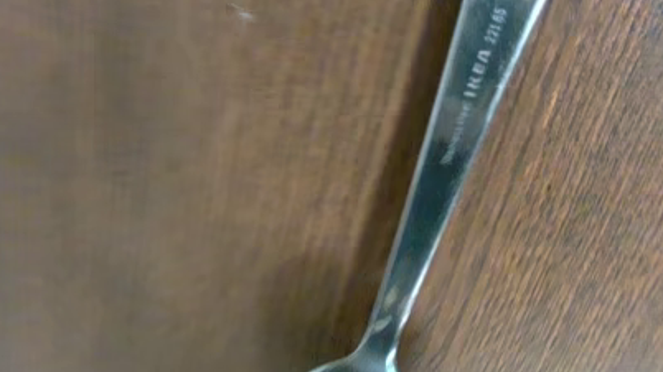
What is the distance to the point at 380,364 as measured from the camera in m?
0.135

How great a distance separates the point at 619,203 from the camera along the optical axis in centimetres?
11.0

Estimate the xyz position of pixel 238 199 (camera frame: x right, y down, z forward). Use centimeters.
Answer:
(-2.3, 0.4, 13.5)

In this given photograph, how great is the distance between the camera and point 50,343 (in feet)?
0.559

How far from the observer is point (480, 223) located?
120 millimetres

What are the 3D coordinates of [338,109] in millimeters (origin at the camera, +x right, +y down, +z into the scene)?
(2, -17, 121)

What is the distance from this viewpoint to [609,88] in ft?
0.343

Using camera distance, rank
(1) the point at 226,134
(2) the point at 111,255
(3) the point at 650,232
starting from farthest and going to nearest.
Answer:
1. (2) the point at 111,255
2. (1) the point at 226,134
3. (3) the point at 650,232

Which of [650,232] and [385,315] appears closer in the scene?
[650,232]

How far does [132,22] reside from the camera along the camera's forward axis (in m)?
0.129

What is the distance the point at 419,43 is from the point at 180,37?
55mm

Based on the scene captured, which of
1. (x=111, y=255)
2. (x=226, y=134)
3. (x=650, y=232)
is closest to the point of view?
(x=650, y=232)

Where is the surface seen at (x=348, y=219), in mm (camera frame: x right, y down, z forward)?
(4, 8, 129)

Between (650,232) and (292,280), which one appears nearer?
(650,232)

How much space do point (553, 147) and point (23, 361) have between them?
17.5 centimetres

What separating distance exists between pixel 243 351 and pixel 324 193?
55 millimetres

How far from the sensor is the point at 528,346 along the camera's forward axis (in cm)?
12.5

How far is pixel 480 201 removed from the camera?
0.389 ft

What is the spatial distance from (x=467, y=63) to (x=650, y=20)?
3.5cm

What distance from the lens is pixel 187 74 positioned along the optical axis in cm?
12.9

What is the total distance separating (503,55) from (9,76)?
0.405ft

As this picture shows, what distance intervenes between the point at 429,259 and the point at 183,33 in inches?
3.03

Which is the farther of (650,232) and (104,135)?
(104,135)
